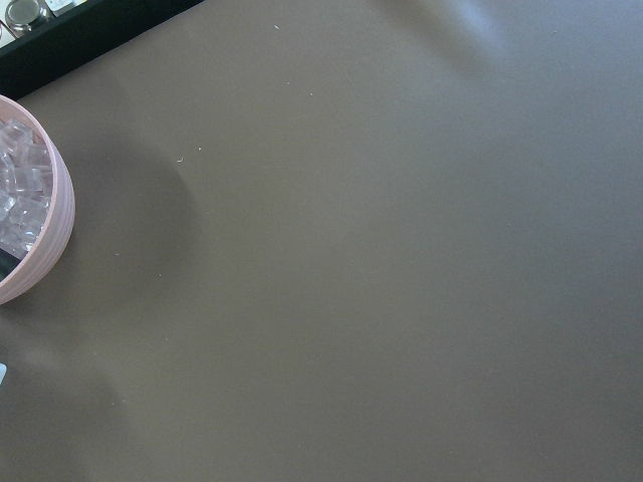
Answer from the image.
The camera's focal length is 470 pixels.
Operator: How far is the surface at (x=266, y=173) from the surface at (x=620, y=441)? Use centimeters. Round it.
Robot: 41
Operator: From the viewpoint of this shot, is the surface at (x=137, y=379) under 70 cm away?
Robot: yep
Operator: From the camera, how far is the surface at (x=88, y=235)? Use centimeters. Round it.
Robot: 46
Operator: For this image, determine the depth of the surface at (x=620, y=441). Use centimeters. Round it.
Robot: 41
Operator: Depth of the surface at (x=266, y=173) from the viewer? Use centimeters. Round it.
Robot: 48
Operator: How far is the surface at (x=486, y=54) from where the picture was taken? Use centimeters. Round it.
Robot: 51
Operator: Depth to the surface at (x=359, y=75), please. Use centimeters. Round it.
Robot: 50
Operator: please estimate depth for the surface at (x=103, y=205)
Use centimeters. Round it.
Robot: 47
